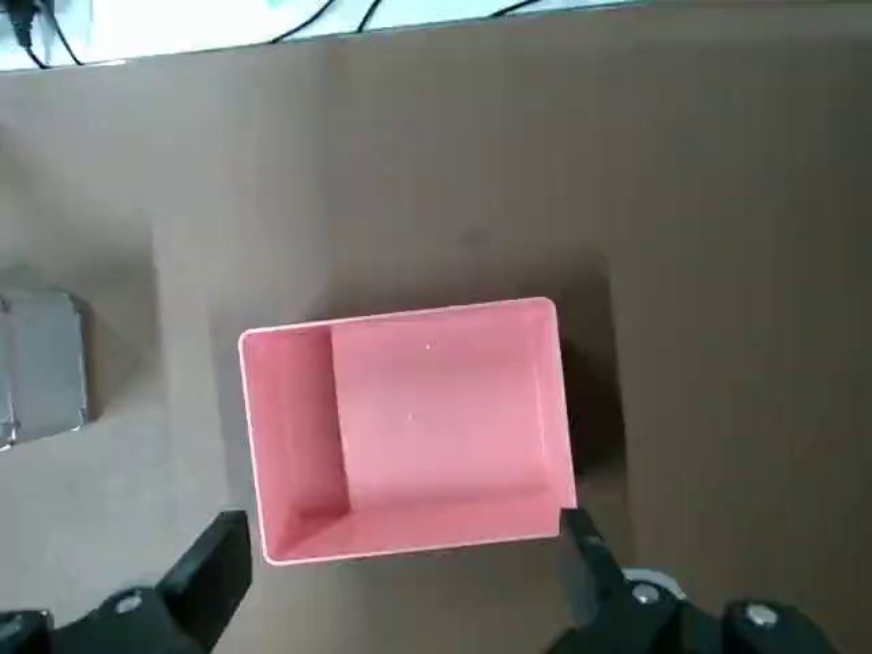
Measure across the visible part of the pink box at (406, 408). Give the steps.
Physical size ≈ 25.6 cm
Edges: (396, 314), (422, 550)
Size in the image = √((422 − 396)² + (550 − 314)²) = 237 px
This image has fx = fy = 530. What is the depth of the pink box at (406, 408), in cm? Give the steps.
Distance from the camera = focal length × physical size / size in the image = 530 × 25.6 / 237 = 57.2 cm
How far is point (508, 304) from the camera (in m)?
0.544
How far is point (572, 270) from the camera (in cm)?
61.6
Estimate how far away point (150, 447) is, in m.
0.627
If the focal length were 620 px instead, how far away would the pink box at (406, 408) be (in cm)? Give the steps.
Distance from the camera = focal length × physical size / size in the image = 620 × 25.6 / 237 = 67.0 cm
